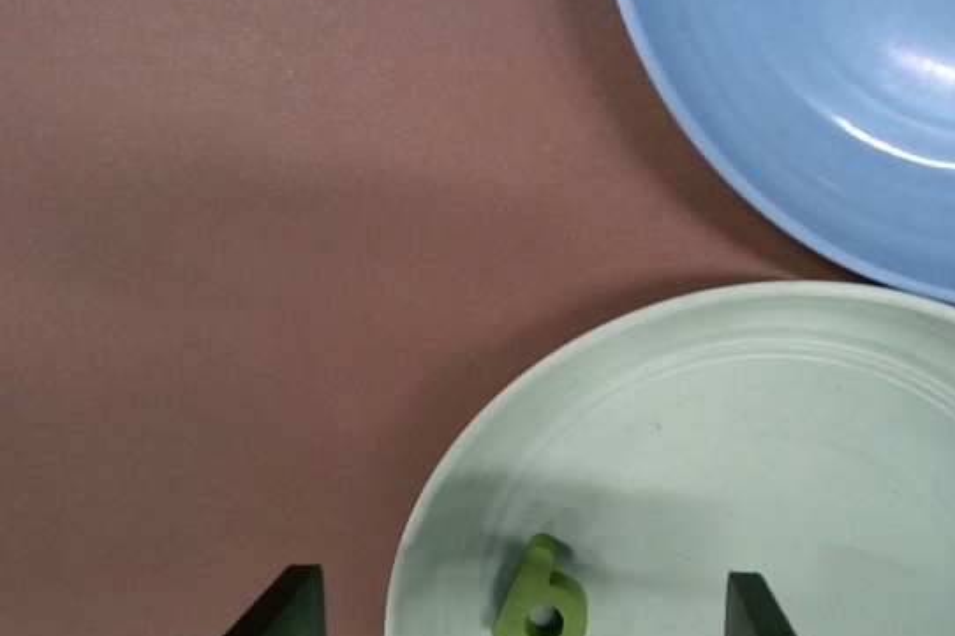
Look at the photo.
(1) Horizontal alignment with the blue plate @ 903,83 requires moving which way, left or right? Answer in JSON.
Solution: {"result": "right"}
